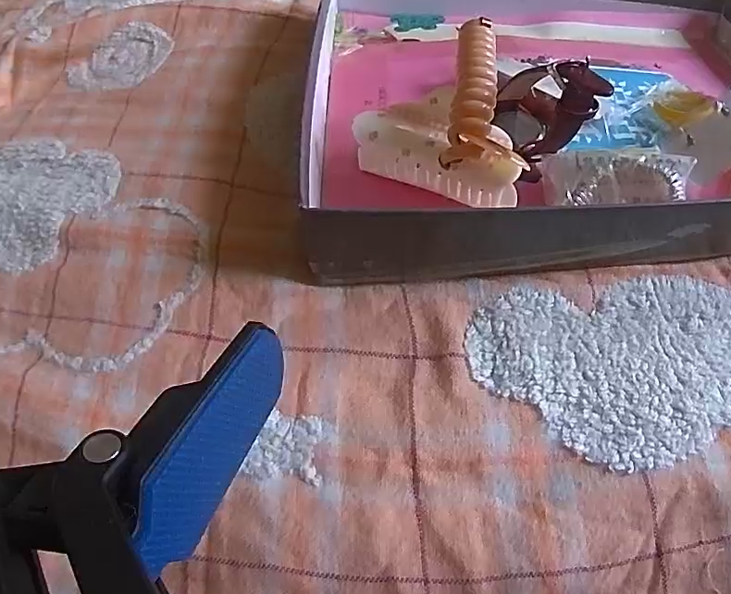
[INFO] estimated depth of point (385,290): 22 centimeters
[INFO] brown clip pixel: (558,108)
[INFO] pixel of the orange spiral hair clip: (472,85)
